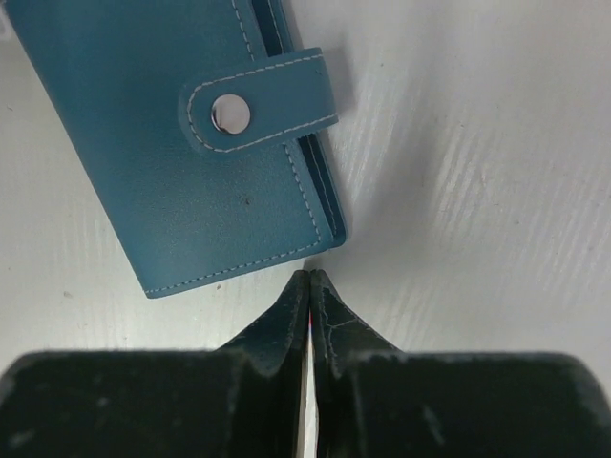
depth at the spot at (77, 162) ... 15.3cm
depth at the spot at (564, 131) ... 12.1cm
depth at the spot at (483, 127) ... 12.5cm
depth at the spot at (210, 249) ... 14.1cm
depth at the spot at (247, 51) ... 11.6cm
